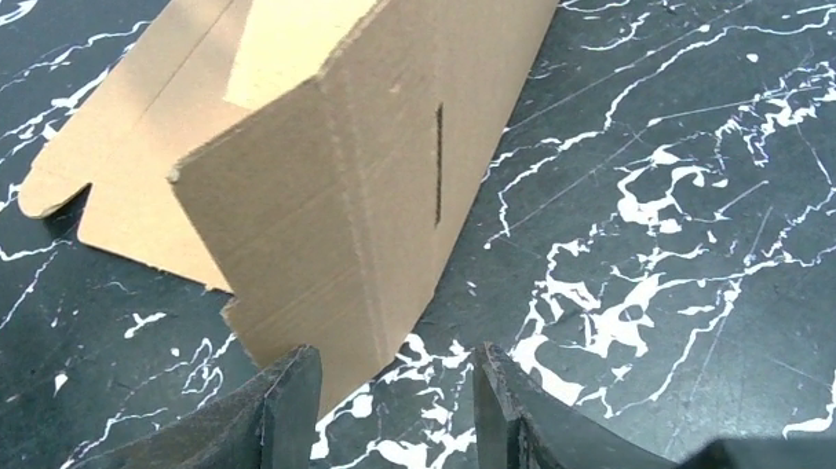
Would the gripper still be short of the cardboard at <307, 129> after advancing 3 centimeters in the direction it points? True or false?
False

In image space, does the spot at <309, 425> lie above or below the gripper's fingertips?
Below

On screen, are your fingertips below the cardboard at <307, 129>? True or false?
True

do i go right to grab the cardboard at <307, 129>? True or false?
False

